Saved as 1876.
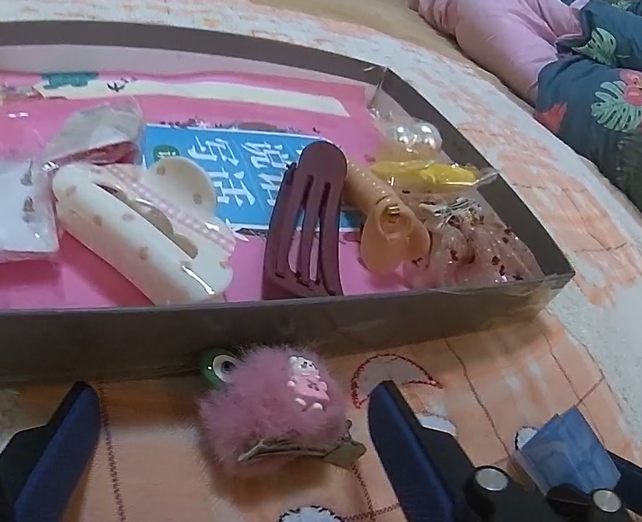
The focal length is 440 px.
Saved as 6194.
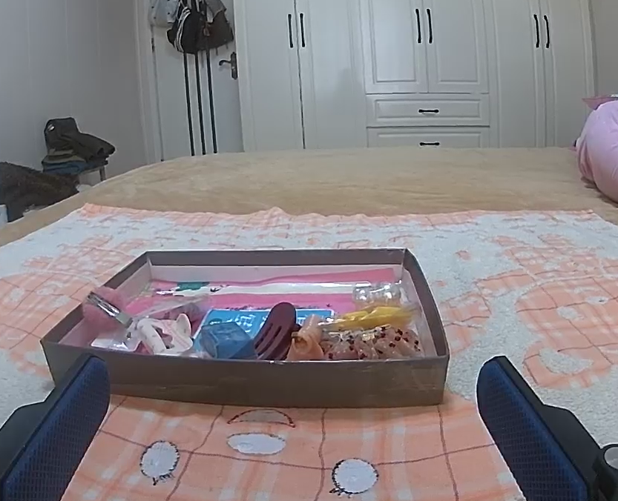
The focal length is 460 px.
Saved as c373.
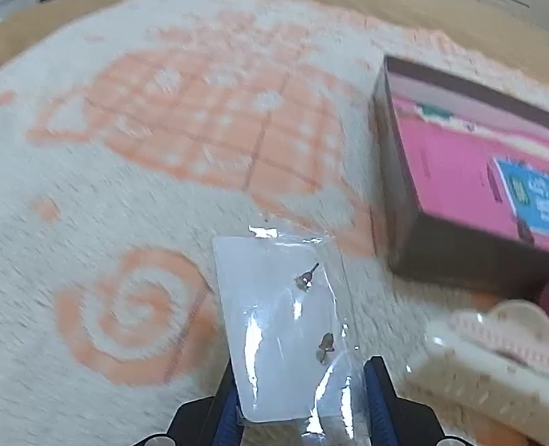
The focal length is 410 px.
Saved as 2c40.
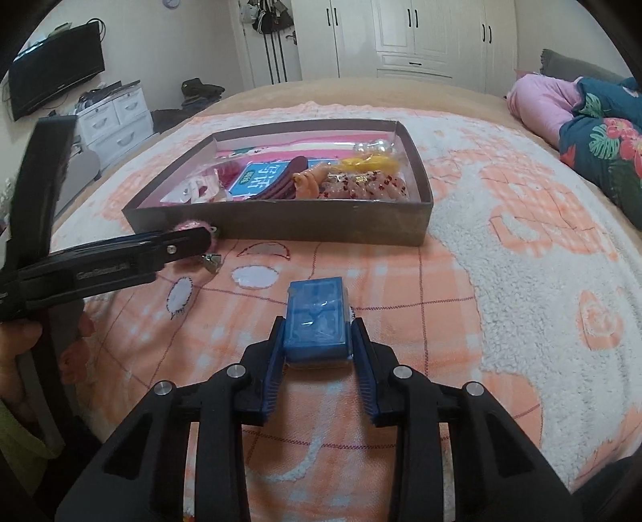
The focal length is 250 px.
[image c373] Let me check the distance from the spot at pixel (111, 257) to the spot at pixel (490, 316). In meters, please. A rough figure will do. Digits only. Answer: 0.16
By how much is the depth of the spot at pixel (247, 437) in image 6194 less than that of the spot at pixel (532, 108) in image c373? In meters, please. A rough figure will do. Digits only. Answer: 0.07
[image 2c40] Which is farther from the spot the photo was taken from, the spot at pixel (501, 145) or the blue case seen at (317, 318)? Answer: spot at pixel (501, 145)
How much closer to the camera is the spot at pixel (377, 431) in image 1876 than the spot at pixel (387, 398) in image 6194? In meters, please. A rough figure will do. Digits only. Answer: 0.18
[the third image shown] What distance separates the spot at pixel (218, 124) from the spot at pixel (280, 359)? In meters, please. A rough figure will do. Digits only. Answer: 0.19
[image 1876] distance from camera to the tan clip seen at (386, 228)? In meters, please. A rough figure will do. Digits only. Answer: 0.20
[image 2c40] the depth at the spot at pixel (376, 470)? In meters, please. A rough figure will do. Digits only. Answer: 0.08
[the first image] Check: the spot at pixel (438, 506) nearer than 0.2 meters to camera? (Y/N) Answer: Y.
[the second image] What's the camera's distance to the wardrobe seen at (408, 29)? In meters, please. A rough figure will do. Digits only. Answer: 2.55
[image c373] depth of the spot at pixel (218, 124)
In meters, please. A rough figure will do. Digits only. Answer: 0.27
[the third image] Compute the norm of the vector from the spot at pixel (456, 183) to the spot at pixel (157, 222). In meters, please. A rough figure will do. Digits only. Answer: 0.19
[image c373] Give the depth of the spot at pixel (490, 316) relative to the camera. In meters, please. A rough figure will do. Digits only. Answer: 0.14
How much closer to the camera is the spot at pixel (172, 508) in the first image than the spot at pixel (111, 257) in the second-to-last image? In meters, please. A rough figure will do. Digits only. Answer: 0.08
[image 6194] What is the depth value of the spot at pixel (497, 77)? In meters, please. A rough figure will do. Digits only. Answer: 2.56
